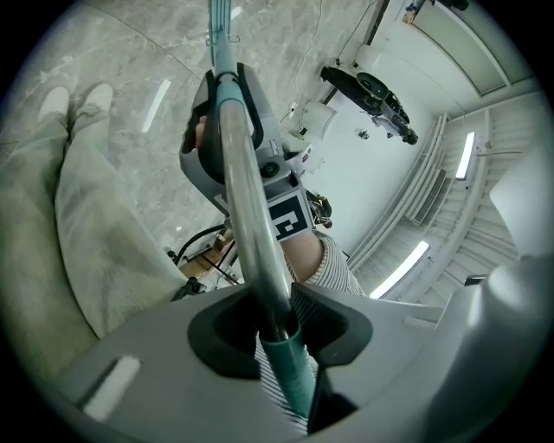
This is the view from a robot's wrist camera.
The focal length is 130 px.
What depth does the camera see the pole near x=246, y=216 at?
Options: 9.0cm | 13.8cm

9.0cm

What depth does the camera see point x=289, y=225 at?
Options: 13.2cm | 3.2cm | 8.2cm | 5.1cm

13.2cm

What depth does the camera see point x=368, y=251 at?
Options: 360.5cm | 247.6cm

247.6cm

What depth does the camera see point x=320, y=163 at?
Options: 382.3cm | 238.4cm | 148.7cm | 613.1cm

238.4cm

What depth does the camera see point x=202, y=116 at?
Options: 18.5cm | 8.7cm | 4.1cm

8.7cm

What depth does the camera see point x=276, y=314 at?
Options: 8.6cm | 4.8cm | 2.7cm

8.6cm

